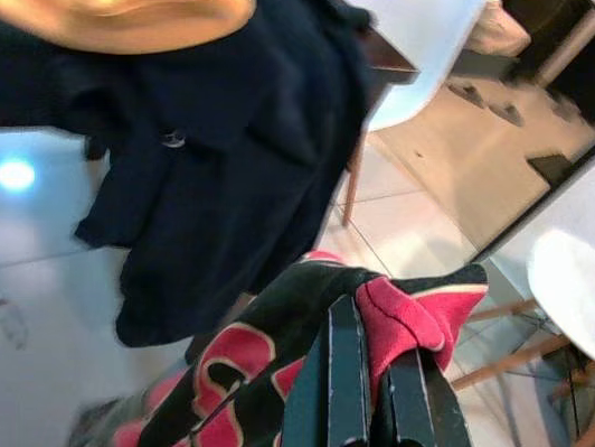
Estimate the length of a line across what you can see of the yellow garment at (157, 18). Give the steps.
Real size ≈ 12.3 cm
Endpoints: (1, 18), (248, 18)
Apparent size = 248 − 1 = 247 px
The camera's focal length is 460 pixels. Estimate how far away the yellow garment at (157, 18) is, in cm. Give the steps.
Distance = focal length × real size ÷ apparent size = 460 × 12.3 ÷ 247 = 22.9 cm
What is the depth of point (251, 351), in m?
0.147
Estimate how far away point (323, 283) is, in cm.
12.9
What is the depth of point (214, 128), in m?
0.292
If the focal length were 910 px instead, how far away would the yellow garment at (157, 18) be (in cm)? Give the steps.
Distance = focal length × real size ÷ apparent size = 910 × 12.3 ÷ 247 = 45.3 cm
